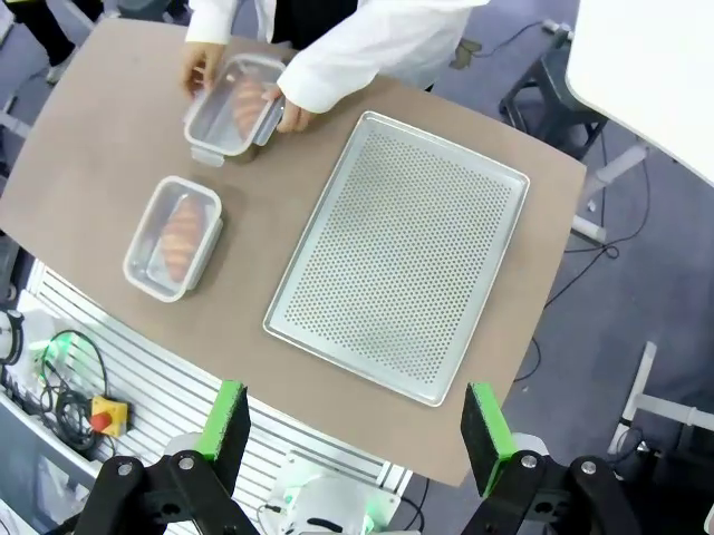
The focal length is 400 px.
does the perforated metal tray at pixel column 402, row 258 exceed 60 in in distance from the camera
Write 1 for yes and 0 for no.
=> 0
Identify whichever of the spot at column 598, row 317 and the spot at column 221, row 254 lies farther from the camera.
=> It's the spot at column 598, row 317.
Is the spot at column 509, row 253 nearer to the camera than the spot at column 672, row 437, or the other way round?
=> The closer one is the spot at column 509, row 253.
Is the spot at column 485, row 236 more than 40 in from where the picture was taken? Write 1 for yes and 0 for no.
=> 0
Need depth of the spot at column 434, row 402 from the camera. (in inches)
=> That's 23.5 in.
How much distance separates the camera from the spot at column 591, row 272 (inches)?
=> Somewhere near 58.1 in.
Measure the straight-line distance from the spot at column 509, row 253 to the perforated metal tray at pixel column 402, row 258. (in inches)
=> I'd say 6.9 in.
